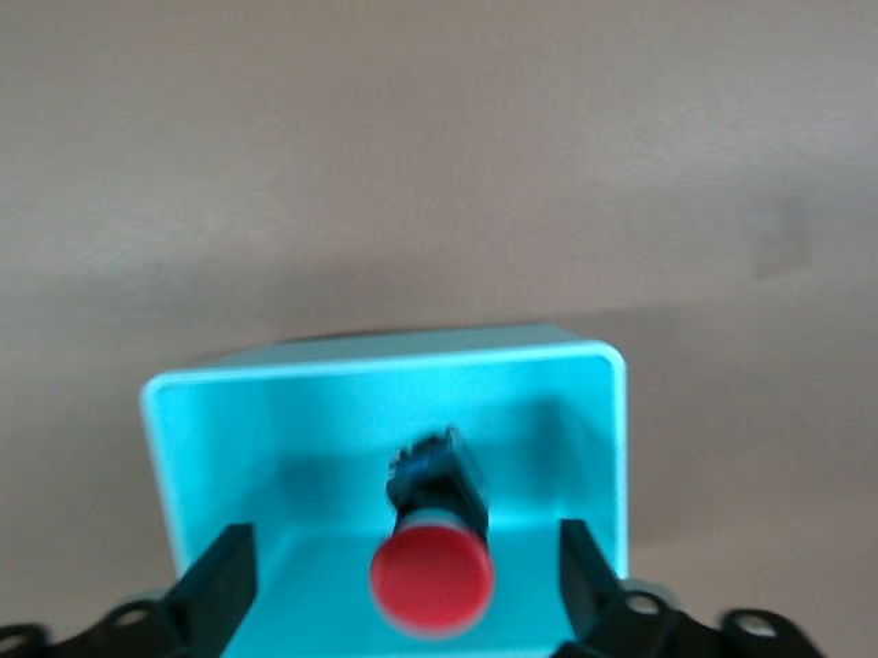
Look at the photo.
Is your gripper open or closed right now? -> Your gripper is open, with its fingers spread apart.
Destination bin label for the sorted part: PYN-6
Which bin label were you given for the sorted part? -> PYN-6
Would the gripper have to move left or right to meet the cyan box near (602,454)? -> right
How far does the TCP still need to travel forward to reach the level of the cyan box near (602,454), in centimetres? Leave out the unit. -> 1.3
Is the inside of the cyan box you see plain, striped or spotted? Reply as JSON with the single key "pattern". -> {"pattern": "plain"}
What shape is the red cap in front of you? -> The red cap is round.
